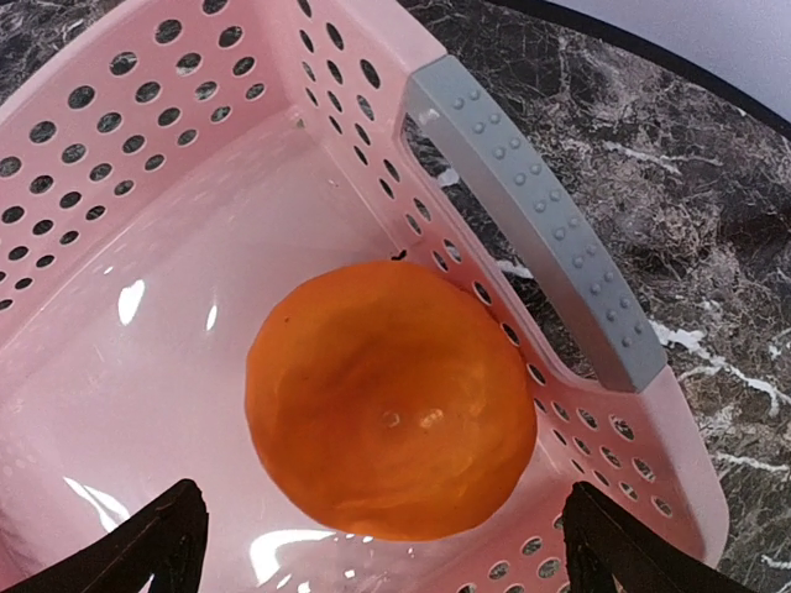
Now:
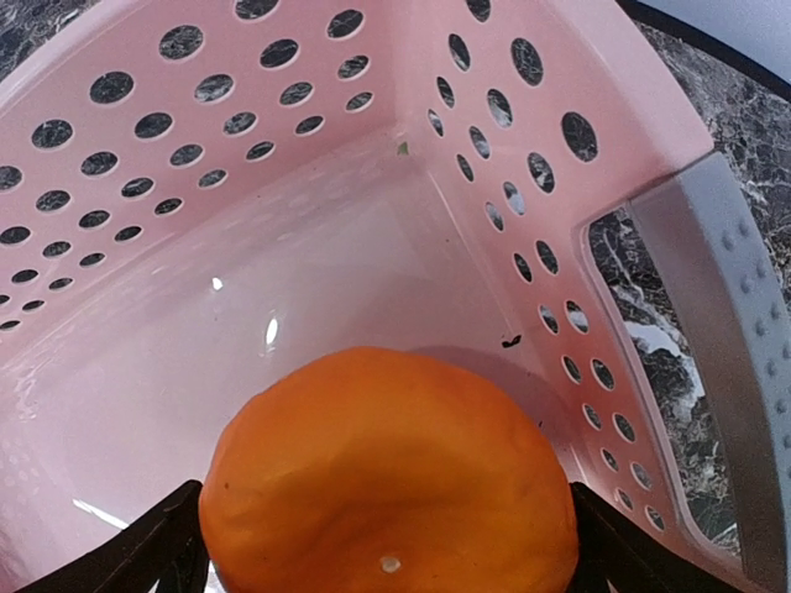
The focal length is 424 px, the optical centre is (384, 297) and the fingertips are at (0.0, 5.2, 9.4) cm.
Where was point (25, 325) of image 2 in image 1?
[16, 304]
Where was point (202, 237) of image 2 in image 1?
[151, 216]
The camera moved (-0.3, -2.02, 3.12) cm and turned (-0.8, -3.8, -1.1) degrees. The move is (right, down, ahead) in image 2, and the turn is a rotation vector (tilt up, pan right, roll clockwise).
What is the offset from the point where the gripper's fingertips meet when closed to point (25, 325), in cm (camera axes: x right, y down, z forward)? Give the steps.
Match in image 1: (16, 304)
Lens distortion: too large to triangulate
Depth ≈ 11.3 cm
Right of the camera ≈ -12.8 cm
Down from the camera ≈ 1.0 cm
From the fingertips = (right, down, depth) - fingertips = (-12.8, 1.0, 11.3) - (0.0, 5.2, 9.4) = (-12.8, -4.2, 1.9) cm
Would the fingertips close on that exact spot? no
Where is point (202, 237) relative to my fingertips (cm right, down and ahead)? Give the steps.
Match in image 1: (151, 216)
Lens distortion: too large to triangulate
Depth ≈ 12.3 cm
Right of the camera ≈ -5.7 cm
Down from the camera ≈ -1.9 cm
From the fingertips = (right, down, depth) - fingertips = (-5.7, -1.9, 12.3) - (0.0, 5.2, 9.4) = (-5.7, -7.1, 2.9) cm
Would the fingertips close on that exact spot? no
